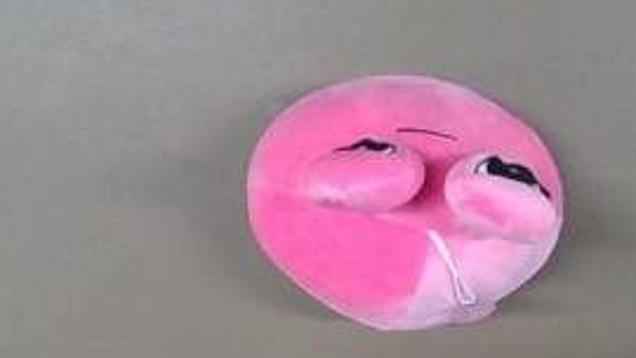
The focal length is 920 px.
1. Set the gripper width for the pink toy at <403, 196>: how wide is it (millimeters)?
177 millimeters
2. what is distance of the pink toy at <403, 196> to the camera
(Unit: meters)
0.445 meters
